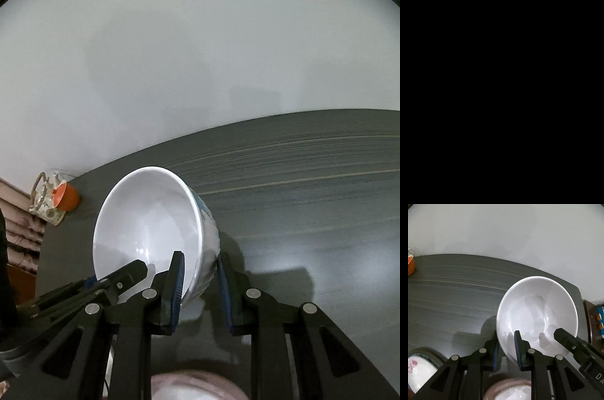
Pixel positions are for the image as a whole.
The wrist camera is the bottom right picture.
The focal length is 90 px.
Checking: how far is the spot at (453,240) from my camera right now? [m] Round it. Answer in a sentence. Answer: The spot at (453,240) has a depth from the camera of 0.25 m.
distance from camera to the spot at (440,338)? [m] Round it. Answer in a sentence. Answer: The spot at (440,338) sits 0.19 m from the camera.
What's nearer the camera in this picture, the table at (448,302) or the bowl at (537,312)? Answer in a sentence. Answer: Between the table at (448,302) and the bowl at (537,312), the one that comes first in depth is the bowl.
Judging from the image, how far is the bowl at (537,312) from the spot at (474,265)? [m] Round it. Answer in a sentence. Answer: The distance separating the bowl at (537,312) and the spot at (474,265) is roughly 0.27 m.
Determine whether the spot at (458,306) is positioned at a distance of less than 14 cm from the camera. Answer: no
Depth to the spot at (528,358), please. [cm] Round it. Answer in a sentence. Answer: Measured from the camera, the spot at (528,358) is 7 cm away.
